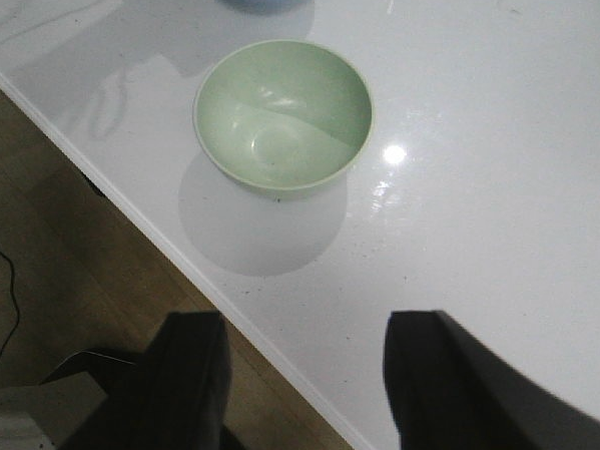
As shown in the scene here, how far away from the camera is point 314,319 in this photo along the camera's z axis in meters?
0.368

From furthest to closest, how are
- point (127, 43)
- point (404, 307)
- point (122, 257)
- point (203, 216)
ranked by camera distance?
point (122, 257)
point (127, 43)
point (203, 216)
point (404, 307)

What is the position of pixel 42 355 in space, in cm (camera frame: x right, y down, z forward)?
(-54.5, 27.5, 105.4)

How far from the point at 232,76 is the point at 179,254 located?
14.7 centimetres

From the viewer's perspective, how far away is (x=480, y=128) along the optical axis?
434mm

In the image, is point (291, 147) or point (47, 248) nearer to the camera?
point (291, 147)

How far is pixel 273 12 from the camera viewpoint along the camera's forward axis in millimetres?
481

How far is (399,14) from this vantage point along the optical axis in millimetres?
483

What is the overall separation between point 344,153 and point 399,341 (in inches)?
12.27

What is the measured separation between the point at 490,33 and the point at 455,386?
471 mm

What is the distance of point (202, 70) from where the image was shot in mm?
453

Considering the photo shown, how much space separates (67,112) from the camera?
43.2 cm

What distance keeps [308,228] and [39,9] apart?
1.127 ft

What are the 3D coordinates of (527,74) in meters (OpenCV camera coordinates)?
(0.210, -0.139, 0.458)

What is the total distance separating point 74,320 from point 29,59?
76.4 centimetres

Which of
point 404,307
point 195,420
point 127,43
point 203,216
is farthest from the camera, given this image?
point 127,43

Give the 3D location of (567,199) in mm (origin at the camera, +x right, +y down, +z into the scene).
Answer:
(219, -21, 409)

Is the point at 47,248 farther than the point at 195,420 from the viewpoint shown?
Yes

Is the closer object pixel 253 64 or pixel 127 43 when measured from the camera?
pixel 253 64

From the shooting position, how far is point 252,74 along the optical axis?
403 mm

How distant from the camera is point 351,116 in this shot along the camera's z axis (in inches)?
15.45

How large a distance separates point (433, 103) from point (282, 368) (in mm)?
264

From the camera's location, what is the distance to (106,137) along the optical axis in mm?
423
